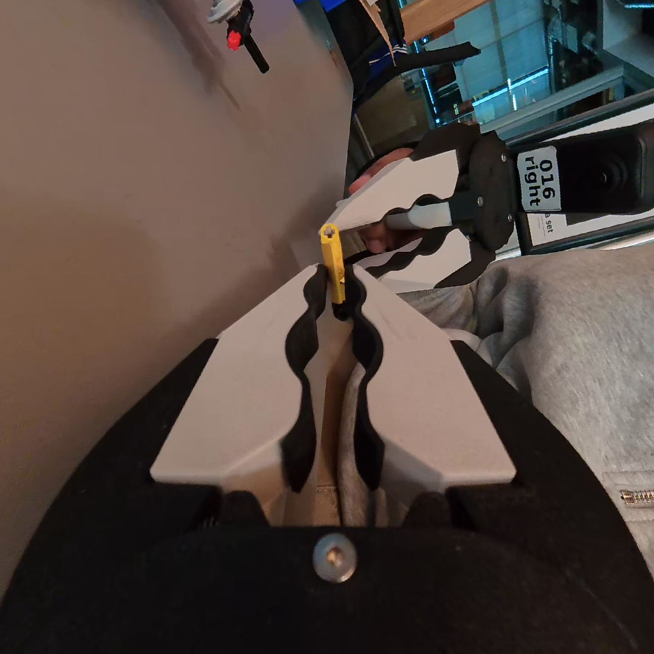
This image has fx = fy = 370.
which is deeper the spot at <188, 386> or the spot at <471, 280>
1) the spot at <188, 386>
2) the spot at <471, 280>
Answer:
2
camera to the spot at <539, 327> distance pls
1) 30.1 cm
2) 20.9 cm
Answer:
1
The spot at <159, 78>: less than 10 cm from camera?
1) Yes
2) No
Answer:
2
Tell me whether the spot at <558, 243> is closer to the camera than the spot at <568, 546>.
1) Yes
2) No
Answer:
2
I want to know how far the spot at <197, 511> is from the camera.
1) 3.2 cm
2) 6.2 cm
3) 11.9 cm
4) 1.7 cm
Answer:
2
